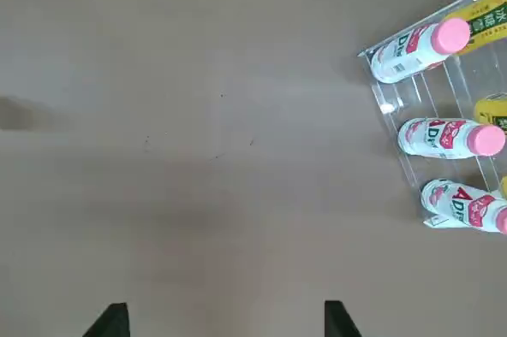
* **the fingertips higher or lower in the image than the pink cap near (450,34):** lower
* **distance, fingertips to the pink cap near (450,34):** 16.8 inches
